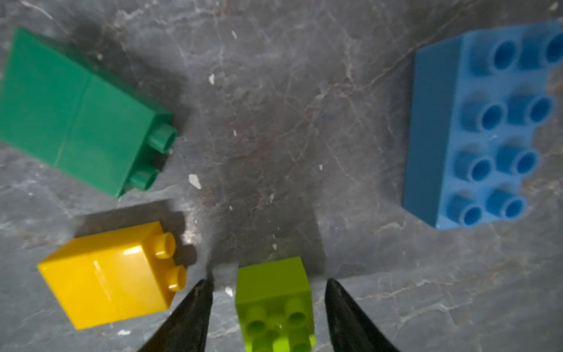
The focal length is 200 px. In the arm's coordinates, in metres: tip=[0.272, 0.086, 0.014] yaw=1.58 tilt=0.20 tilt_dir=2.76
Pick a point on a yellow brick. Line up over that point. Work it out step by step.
Yellow brick: pixel (112, 274)
Spot straight below the gripper: (272, 288)
Gap right in the image ≈ -0.062 m
Gap up in the image ≈ 0.021 m
Image right, in the arm's axes = (cos(yaw), sin(yaw)) = (cos(1.58), sin(1.58)) = (-0.009, 1.000)
Image up, in the arm's axes = (-sin(yaw), cos(yaw)) = (-1.000, -0.009)
Move = gap right * image right + gap up * image up = -0.062 * (-0.009, 1.000) + 0.021 * (-1.000, -0.009) = (-0.020, -0.062) m
New position = tip + move = (0.272, 0.086) + (-0.020, -0.062) = (0.252, 0.024) m
Length of the move = sqrt((-0.020)^2 + (-0.062)^2) = 0.065 m
Lined up already (within 0.02 m)? 0.065 >= 0.02, so no
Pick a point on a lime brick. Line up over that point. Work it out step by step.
Lime brick: pixel (274, 292)
Spot straight below the gripper: (272, 288)
Gap right in the image ≈ 0.000 m
Gap up in the image ≈ 0.009 m (as if seen from straight overhead; perspective puts the point's pixel below the landing spot)
Image right, in the arm's axes = (cos(yaw), sin(yaw)) = (cos(1.58), sin(1.58)) = (-0.009, 1.000)
Image up, in the arm's axes = (-sin(yaw), cos(yaw)) = (-1.000, -0.009)
Move = gap right * image right + gap up * image up = 0.000 * (-0.009, 1.000) + 0.009 * (-1.000, -0.009) = (-0.009, 0.000) m
New position = tip + move = (0.272, 0.086) + (-0.009, 0.000) = (0.263, 0.086) m
Length of the move = sqrt((-0.009)^2 + 0.000^2) = 0.009 m
Lined up already (within 0.02 m)? 0.009 < 0.02, so yes
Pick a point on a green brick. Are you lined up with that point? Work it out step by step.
Green brick: pixel (75, 112)
Spot straight below the gripper: (272, 288)
Gap right in the image ≈ -0.060 m
Gap up in the image ≈ 0.076 m
Image right, in the arm's axes = (cos(yaw), sin(yaw)) = (cos(1.58), sin(1.58)) = (-0.009, 1.000)
Image up, in the arm's axes = (-sin(yaw), cos(yaw)) = (-1.000, -0.009)
Move = gap right * image right + gap up * image up = -0.060 * (-0.009, 1.000) + 0.076 * (-1.000, -0.009) = (-0.075, -0.061) m
New position = tip + move = (0.272, 0.086) + (-0.075, -0.061) = (0.197, 0.025) m
Length of the move = sqrt((-0.075)^2 + (-0.061)^2) = 0.097 m
Lined up (within 0.02 m)? 0.097 >= 0.02, so no
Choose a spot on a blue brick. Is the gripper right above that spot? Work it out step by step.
Blue brick: pixel (475, 128)
Spot straight below the gripper: (272, 288)
Gap right in the image ≈ 0.062 m
Gap up in the image ≈ 0.071 m
Image right, in the arm's axes = (cos(yaw), sin(yaw)) = (cos(1.58), sin(1.58)) = (-0.009, 1.000)
Image up, in the arm's axes = (-sin(yaw), cos(yaw)) = (-1.000, -0.009)
Move = gap right * image right + gap up * image up = 0.062 * (-0.009, 1.000) + 0.071 * (-1.000, -0.009) = (-0.072, 0.061) m
New position = tip + move = (0.272, 0.086) + (-0.072, 0.061) = (0.200, 0.147) m
Length of the move = sqrt((-0.072)^2 + 0.061^2) = 0.094 m
Lined up (within 0.02 m)? 0.094 >= 0.02, so no
